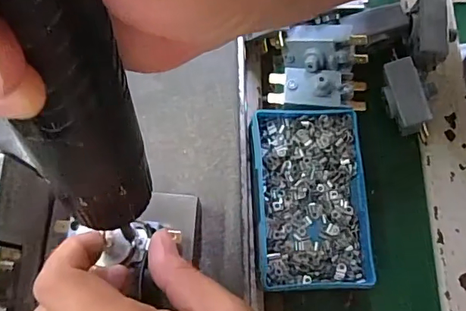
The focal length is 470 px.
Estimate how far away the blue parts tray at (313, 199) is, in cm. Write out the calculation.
Edge pixels: (306, 110), (319, 289)
Real size ≈ 11.7 cm
Apparent size = √((319 − 306)² + (289 − 110)²) = 179 px
Depth = focal length × real size ÷ apparent size = 470 × 11.7 ÷ 179 = 30.7 cm
